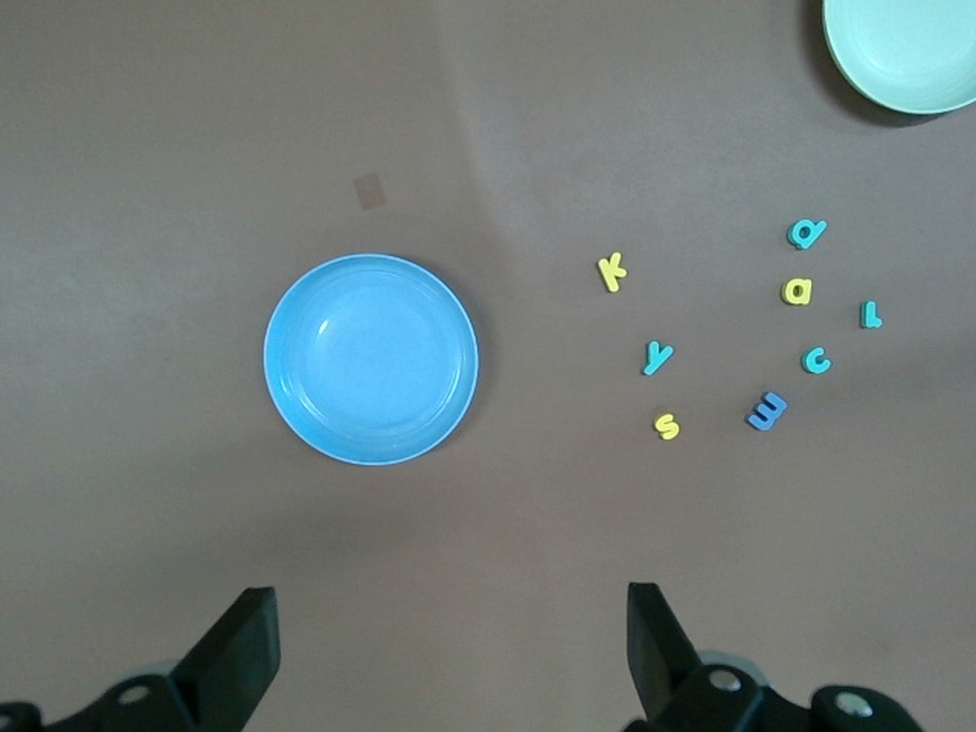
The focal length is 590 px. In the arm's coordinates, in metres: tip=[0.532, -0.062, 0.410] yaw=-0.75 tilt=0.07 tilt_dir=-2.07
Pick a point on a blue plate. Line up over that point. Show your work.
Blue plate: pixel (371, 346)
Where the gripper would land: (474, 375)
Offset right in the image ≈ -0.098 m
Offset up in the image ≈ 0.028 m
Image right, in the arm's axes = (cos(yaw), sin(yaw)) = (cos(-0.75), sin(-0.75)) = (0.732, -0.682)
Image up, in the arm's axes = (-sin(yaw), cos(yaw)) = (0.682, 0.732)
Move = offset right · image right + offset up · image up = -0.098 · (0.732, -0.682) + 0.028 · (0.682, 0.732) = (-0.053, 0.087) m
Goal = tip + move = (0.532, -0.062) + (-0.053, 0.087) = (0.479, 0.025) m
Distance to move = √((-0.053)² + 0.087²) = 0.102 m
Lined up already (within 0.02 m)? 0.102 ≥ 0.02, so no
